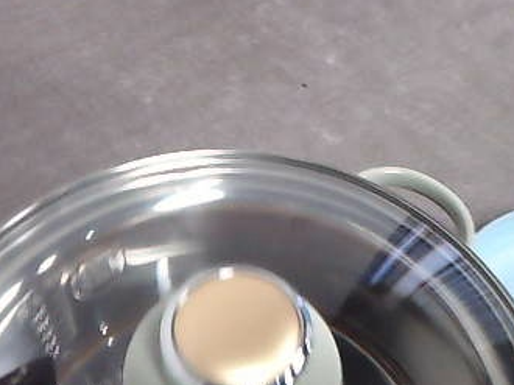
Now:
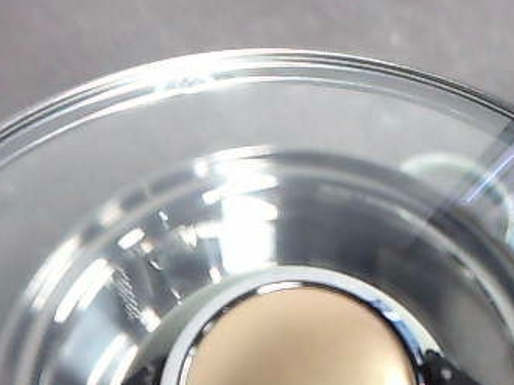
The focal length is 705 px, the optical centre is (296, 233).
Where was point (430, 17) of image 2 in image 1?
[365, 39]
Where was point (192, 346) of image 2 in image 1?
moved
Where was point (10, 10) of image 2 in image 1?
out of view
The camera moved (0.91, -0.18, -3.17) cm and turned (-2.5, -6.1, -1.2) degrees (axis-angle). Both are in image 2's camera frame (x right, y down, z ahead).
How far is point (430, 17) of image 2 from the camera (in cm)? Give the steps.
In image 1: (365, 39)
Lens distortion: small
With the camera's turn undone = (365, 39) rotated by (2.5, 6.1, 1.2) degrees = (448, 4)
Shift in x = 448 - 430 = 18 px
Pixels from centre = 448 - 296 = 152 px
Depth = (focal length * move right - pixels from centre * move ahead) / shift = (705 * 0.91 - 152 * (-3.17)) / 18 = (641.55 - (-481.84)) / 18 = 1123.39 / 18 = 62.4 cm
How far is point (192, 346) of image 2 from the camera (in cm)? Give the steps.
In image 1: it moved, so can't triangulate
Depth ≈ 11.6 cm
